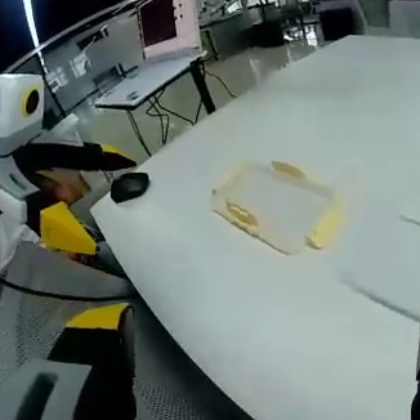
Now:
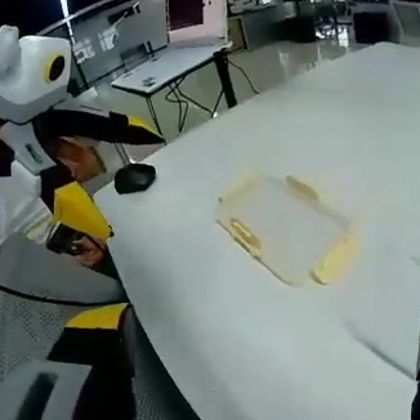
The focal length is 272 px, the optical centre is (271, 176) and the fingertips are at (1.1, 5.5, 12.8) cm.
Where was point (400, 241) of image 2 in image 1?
[384, 203]
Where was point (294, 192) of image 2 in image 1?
[281, 175]
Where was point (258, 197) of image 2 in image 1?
[249, 185]
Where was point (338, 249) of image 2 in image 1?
[328, 217]
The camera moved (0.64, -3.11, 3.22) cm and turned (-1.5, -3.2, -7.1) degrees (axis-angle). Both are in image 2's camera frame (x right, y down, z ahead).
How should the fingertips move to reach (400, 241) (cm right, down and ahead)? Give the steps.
Same point in image 1: (384, 203)
Lens distortion: too large to triangulate
Depth ≈ 28.0 cm
Right of the camera ≈ 14.7 cm
Down from the camera ≈ 7.4 cm
From the fingertips = (right, down, depth) − fingertips = (14.7, 7.4, 28.0) − (1.1, 5.5, 12.8) = (13.6, 1.9, 15.2) cm
Would the fingertips close on that exact spot? no
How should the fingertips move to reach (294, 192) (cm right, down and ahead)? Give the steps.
Same point in image 1: (281, 175)
Lens distortion: small
With the camera's turn undone = (281, 175) rotated by (1.5, 3.2, 7.1) degrees = (297, 170)
Shift in y = 170 − 192 = -22 px
Pixels from centre = 170 − 176 = -6 px
Depth = (focal length × move down − pixels from centre × move ahead) / shift = (272 × (-3.11) − (-6) × 3.22) / (-22) = (-845.92 − (-19.32)) / (-22) = -826.6 / (-22) = 37.6 cm
Right of the camera = (x − centre x) × depth / focal length = (294 − 271) × 37.6 / 272 = 3.2 cm
Down from the camera = (y − centre y) × depth / focal length = (192 − 176) × 37.6 / 272 = 2.2 cm
From the fingertips = (right, down, depth) − fingertips = (3.2, 2.2, 37.6) − (1.1, 5.5, 12.8) = (2.1, -3.3, 24.8) cm
Would the fingertips close on that exact spot? no
